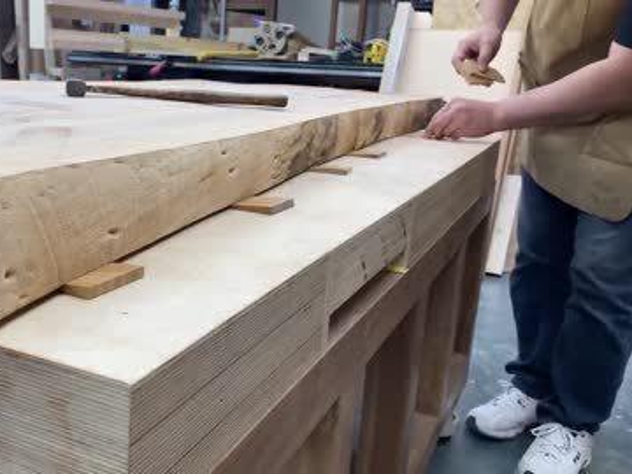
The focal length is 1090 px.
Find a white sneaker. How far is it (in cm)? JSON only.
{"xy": [504, 415], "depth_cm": 317.0}
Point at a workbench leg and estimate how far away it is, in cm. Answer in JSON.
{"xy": [441, 339], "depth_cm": 294.0}
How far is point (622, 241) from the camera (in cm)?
271.6
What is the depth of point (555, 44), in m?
2.868
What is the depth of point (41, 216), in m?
1.624
